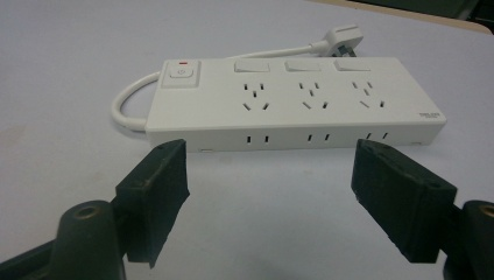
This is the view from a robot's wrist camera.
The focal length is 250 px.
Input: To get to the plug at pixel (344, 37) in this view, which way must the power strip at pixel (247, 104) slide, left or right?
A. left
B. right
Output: B
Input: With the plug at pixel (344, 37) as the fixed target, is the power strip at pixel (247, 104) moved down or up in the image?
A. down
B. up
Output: B
